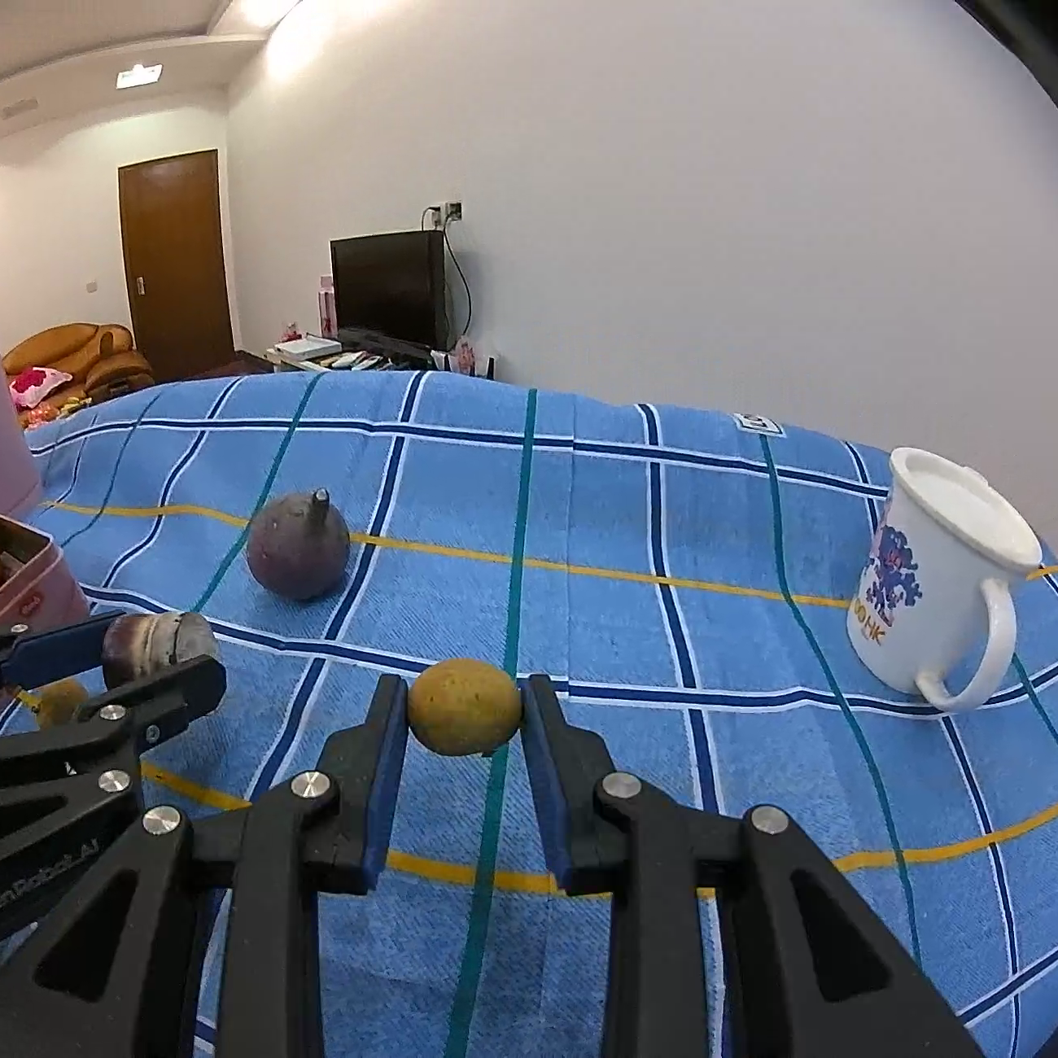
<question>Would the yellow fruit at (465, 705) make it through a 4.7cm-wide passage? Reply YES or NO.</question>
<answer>YES</answer>
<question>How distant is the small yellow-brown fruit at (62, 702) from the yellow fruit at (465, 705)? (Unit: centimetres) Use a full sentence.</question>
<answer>The vector from the yellow fruit at (465, 705) to the small yellow-brown fruit at (62, 702) has a length of 17.2cm.</answer>
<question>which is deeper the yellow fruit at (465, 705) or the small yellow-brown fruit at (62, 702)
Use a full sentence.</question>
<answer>Of the yellow fruit at (465, 705) and the small yellow-brown fruit at (62, 702), the more distant from the viewpoint is the small yellow-brown fruit.</answer>
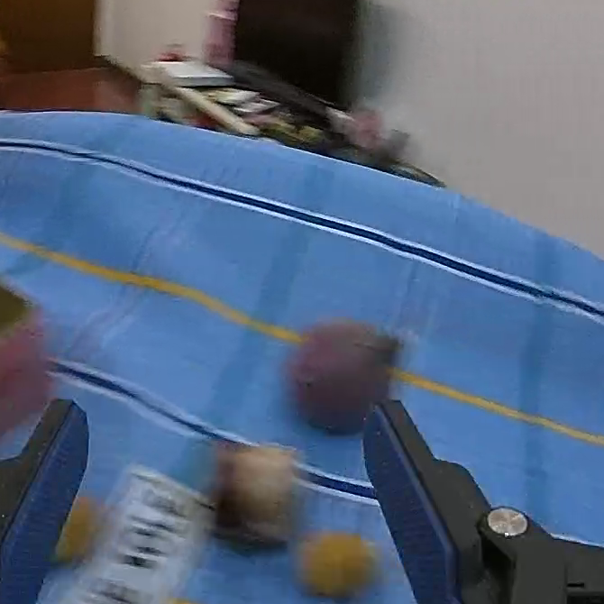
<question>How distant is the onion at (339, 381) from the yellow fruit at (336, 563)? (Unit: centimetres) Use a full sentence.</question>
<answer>The vector from the yellow fruit to the onion has a length of 8.0cm.</answer>
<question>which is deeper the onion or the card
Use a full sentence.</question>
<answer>Of the onion and the card, the more distant from the viewpoint is the onion.</answer>
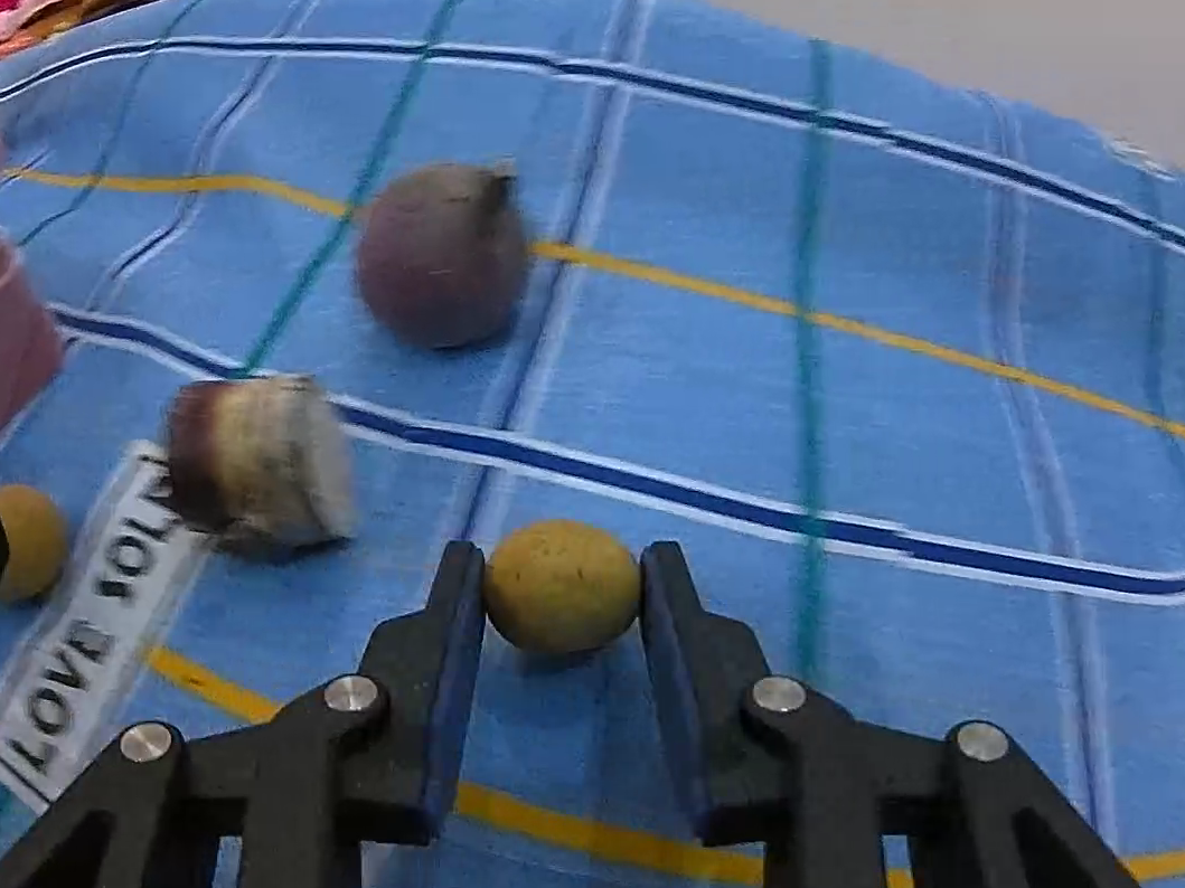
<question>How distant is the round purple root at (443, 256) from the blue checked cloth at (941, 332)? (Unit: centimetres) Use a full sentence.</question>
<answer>The vector from the blue checked cloth to the round purple root has a length of 15.9cm.</answer>
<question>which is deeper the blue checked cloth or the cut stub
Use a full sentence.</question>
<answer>Of the blue checked cloth and the cut stub, the more distant from the viewpoint is the blue checked cloth.</answer>
